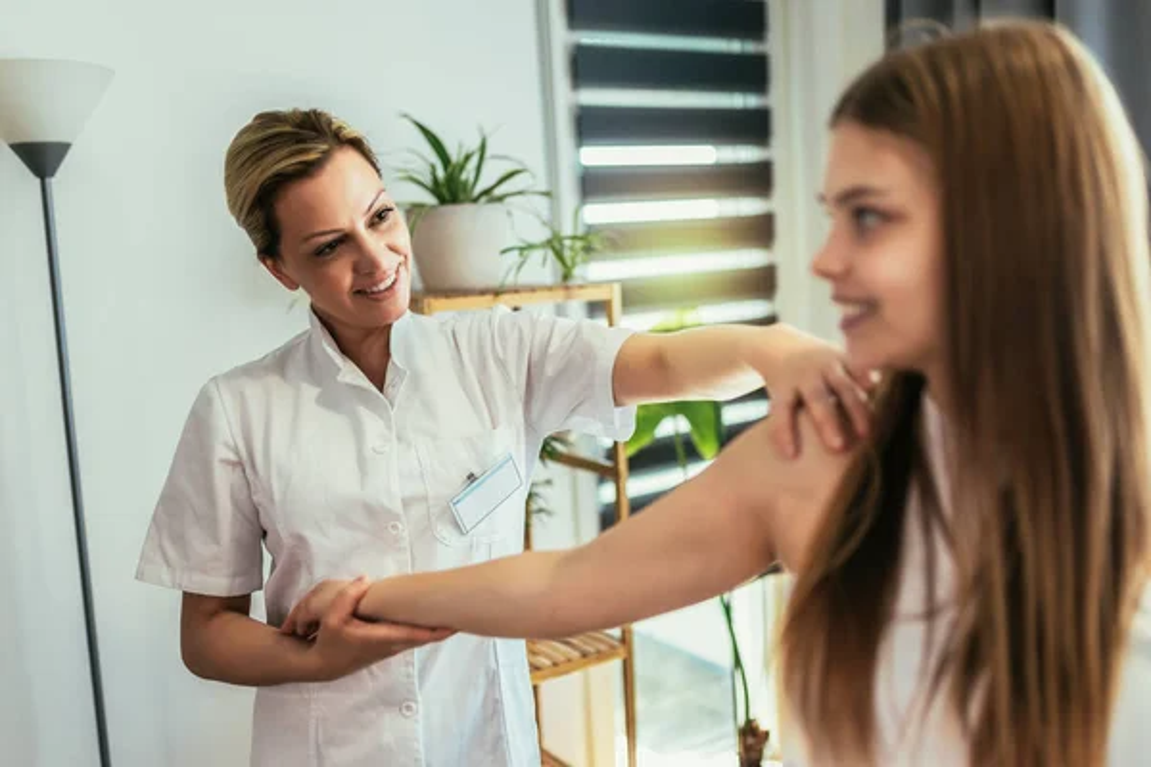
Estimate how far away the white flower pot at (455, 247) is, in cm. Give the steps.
Edge pixels: (411, 241), (512, 241)
Physical span ~ 22.8 cm
Span in the image = 512 - 411 = 101 px
Focal length ~ 960 px
Depth = focal length * physical span / span in the image = 960 * 22.8 / 101 = 216.7 cm
